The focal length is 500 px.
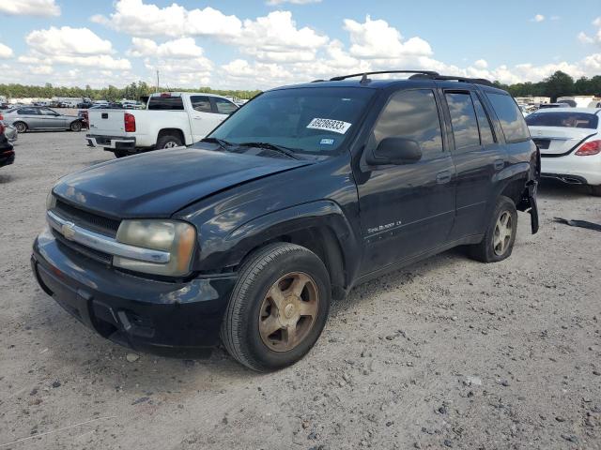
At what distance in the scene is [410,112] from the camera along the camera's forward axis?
3832 millimetres

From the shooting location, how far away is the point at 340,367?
311 cm

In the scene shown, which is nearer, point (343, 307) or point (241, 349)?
point (241, 349)

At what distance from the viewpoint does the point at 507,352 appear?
3.32 meters

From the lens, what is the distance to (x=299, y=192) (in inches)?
116

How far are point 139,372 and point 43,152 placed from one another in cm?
1563

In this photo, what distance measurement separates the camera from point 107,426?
254cm

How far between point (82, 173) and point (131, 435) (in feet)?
5.84

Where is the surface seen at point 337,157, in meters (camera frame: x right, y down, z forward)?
(0.24, -0.45, 3.26)

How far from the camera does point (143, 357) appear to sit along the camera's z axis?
3223mm

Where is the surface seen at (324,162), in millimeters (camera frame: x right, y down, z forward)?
(154, -401, 3184)

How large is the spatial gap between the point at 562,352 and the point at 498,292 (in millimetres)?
1115

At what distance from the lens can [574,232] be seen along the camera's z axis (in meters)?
6.46

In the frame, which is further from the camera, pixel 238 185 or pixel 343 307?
pixel 343 307

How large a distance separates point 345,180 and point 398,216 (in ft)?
1.99

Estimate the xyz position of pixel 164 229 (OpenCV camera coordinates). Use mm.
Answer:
(-700, 22, 2557)

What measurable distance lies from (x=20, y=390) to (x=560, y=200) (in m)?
8.54

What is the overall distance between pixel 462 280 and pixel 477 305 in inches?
22.2

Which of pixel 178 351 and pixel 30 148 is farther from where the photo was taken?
pixel 30 148

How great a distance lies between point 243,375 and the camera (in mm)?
3029

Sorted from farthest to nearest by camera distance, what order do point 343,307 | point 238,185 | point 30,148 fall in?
point 30,148 → point 343,307 → point 238,185

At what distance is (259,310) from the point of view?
276 centimetres

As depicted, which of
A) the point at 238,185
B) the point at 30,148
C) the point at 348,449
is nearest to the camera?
the point at 348,449
